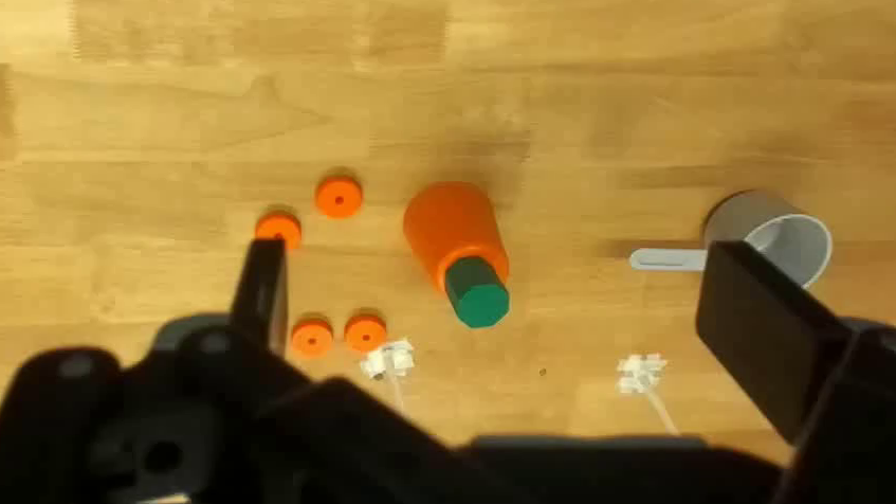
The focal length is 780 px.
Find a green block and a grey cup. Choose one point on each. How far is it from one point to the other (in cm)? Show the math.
Green block: pixel (480, 298), depth ~ 53.4 cm
Grey cup: pixel (793, 247), depth ~ 66.9 cm
Gap across the image ~ 29.4 cm
Depth gap = 66.9 - 53.4 = 13.5 cm
Distance = sqrt(gap across the image**2 + depth gap**2) = sqrt(29.4**2 + 13.5**2) = 32.4 cm
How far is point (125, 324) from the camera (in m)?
0.67
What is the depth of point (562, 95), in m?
0.61
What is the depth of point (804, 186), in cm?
68.2
